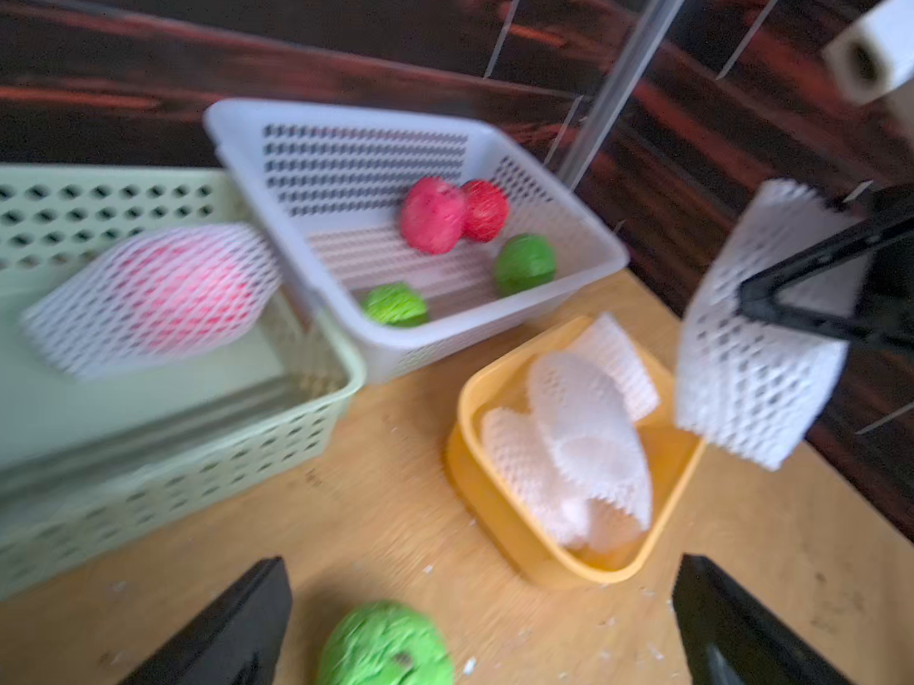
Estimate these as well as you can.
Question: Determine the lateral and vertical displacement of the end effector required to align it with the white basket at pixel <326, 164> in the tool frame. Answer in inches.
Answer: Left by 5.7 inches, up by 2.1 inches

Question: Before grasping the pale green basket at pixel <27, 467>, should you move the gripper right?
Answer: No

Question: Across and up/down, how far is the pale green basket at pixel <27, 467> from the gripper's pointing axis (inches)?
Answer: Left by 9.5 inches, down by 2.6 inches

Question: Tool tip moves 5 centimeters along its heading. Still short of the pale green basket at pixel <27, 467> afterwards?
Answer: Yes

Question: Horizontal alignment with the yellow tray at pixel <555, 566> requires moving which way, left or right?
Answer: Right

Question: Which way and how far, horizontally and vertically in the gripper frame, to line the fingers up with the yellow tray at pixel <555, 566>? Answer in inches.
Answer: Right by 2.0 inches, down by 5.6 inches

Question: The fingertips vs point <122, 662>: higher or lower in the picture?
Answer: Higher

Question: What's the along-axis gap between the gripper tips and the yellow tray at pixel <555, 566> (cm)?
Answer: Roughly 10.8 centimeters

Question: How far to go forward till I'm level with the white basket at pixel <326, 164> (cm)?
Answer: Roughly 37.3 centimeters

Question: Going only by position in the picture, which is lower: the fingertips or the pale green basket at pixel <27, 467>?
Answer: The fingertips

